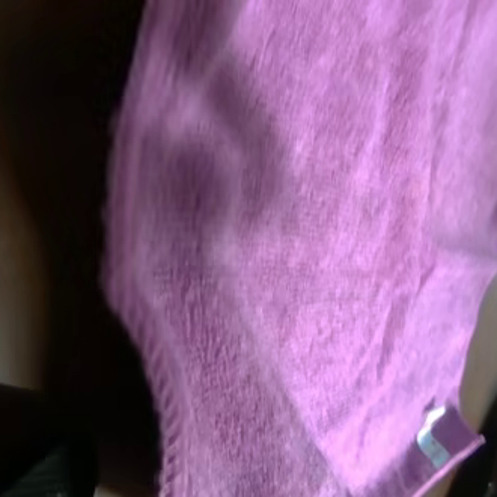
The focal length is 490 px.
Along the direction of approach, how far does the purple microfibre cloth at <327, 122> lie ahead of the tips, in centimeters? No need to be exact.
7 centimeters
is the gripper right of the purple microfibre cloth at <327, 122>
nope
